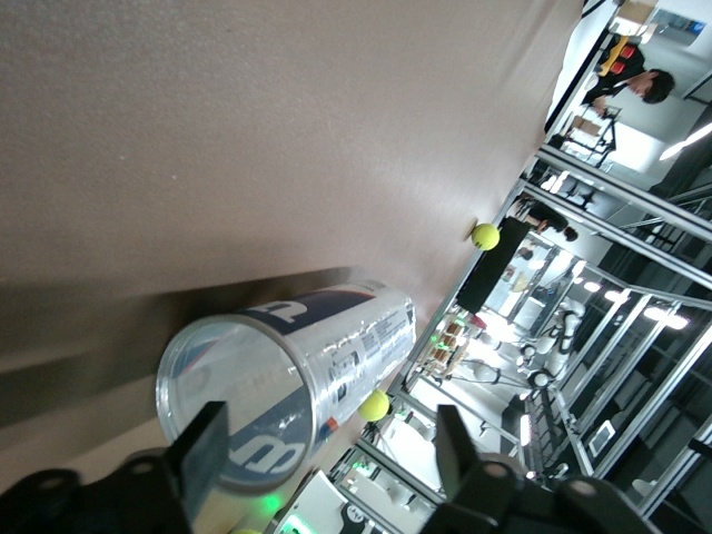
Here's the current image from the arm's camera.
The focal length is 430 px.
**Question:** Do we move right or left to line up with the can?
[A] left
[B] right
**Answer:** [A] left

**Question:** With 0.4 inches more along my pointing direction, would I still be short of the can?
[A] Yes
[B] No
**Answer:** [A] Yes

